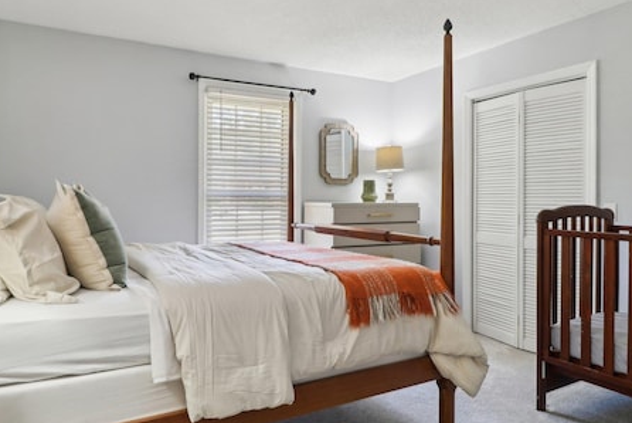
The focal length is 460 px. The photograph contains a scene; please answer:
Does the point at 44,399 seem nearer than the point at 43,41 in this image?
Yes

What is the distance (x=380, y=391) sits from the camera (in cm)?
202

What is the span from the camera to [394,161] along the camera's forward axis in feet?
14.7

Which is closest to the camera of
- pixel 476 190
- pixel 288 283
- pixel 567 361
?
pixel 288 283

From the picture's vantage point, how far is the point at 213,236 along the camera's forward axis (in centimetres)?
393

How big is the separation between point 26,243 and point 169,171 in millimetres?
2276

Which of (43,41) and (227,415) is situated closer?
(227,415)

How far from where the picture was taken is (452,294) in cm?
220

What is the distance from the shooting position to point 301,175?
4329mm

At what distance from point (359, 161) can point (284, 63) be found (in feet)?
4.07

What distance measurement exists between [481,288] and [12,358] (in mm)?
3638

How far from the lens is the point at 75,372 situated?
1389mm

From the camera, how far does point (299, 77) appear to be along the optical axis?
14.2 feet

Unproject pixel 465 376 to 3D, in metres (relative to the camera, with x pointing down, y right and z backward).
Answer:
(0.71, 0.64, -2.09)

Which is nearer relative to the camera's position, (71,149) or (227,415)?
(227,415)

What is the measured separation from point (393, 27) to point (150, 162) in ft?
6.92

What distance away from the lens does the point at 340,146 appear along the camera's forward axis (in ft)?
15.0

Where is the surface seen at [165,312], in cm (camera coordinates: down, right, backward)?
(34, -51, -151)

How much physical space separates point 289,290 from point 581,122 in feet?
8.64

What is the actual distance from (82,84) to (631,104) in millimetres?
3716

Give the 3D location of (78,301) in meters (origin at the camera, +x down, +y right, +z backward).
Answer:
(0.30, -0.79, -1.47)

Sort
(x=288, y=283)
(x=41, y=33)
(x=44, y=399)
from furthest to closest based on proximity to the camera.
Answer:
(x=41, y=33) > (x=288, y=283) > (x=44, y=399)

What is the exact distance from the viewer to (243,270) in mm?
1884
